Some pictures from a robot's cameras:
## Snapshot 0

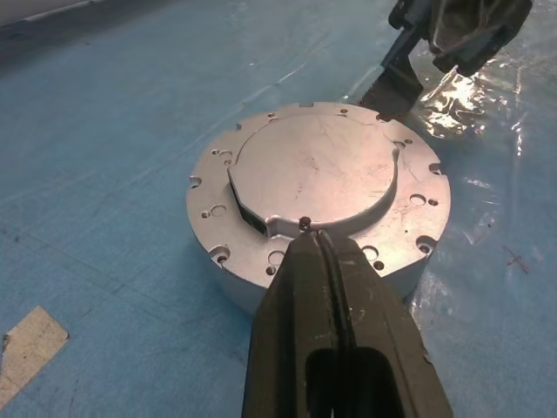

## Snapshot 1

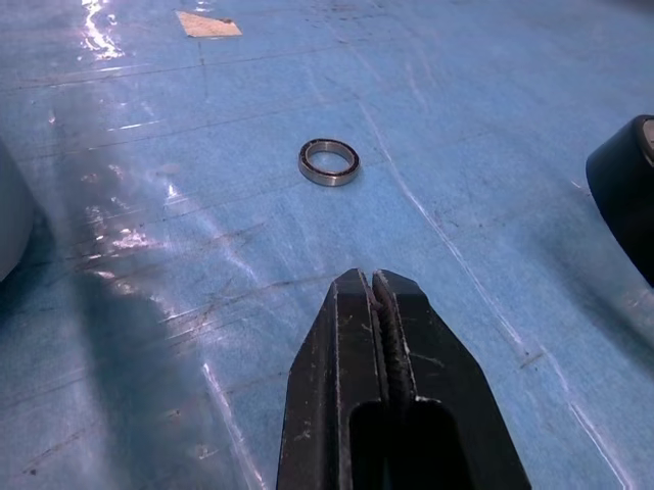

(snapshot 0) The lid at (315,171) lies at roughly 0.121m from the camera.
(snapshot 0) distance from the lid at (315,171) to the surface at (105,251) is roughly 0.106m
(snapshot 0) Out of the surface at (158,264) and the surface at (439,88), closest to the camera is the surface at (158,264).
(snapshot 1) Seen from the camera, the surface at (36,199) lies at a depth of 0.112m.
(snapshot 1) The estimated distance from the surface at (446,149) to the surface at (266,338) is 0.101m.
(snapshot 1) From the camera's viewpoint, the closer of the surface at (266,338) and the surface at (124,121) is the surface at (266,338).
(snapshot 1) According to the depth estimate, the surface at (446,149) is 0.152m from the camera.
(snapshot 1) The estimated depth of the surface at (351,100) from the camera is 0.164m.
